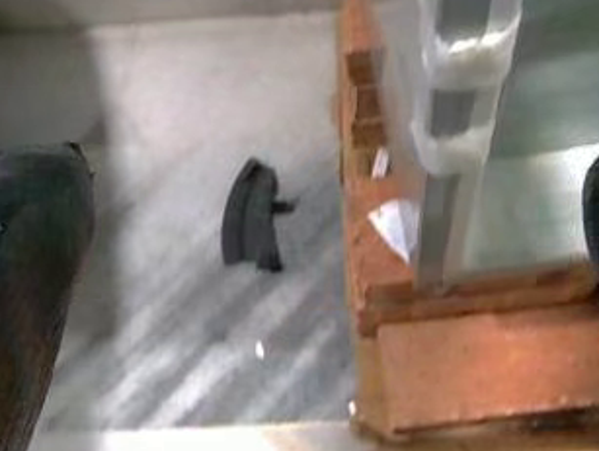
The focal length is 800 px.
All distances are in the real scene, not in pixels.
Can you estimate how far pixel (108, 6) is from pixel (276, 32)?
=> 19.9 cm
Pixel (108, 6) closer than 200 cm to the lens? Return a boolean.
=> True
Depth to pixel (276, 32), please.
=> 90.3 cm
